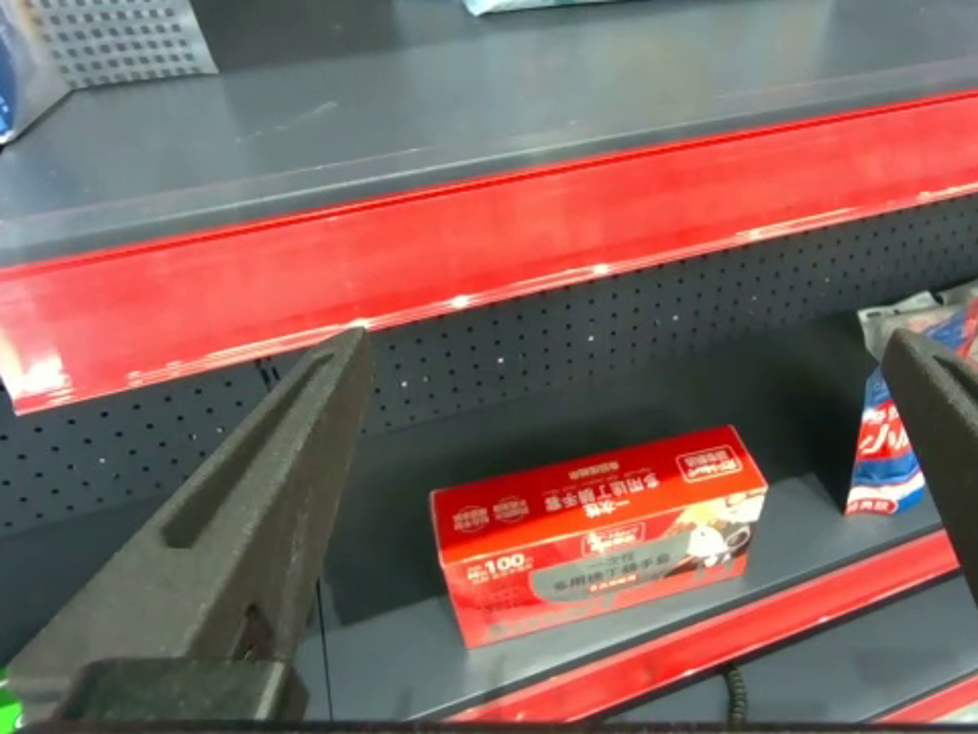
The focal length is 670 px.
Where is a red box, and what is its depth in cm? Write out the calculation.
Location: (585, 537)
Edge pixels: (445, 571), (765, 491)
Size in the image = √((765 - 445)² + (571 - 491)²) = 330 px
Real size ≈ 23.2 cm
Depth = focal length × real size / size in the image = 670 × 23.2 / 330 = 47.1 cm
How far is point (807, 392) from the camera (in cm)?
71.6
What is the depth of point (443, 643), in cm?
52.7
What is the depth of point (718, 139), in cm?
22.8
